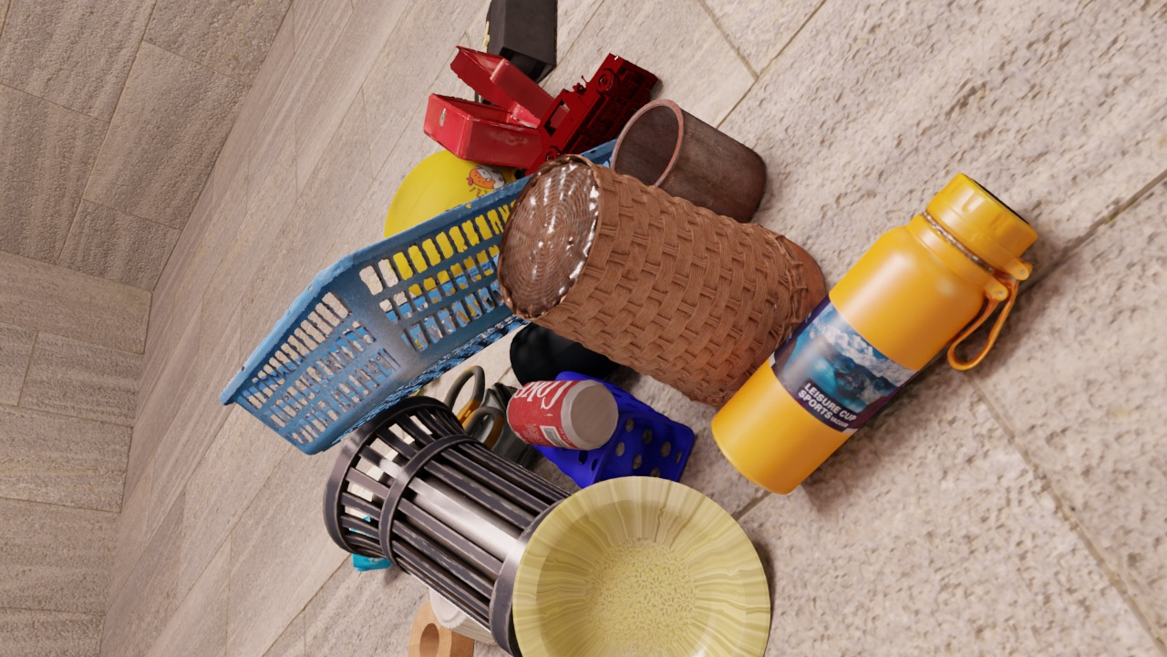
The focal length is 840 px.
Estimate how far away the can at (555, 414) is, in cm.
67.2
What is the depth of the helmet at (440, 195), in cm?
106.5
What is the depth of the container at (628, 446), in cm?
72.7
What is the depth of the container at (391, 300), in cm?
73.3
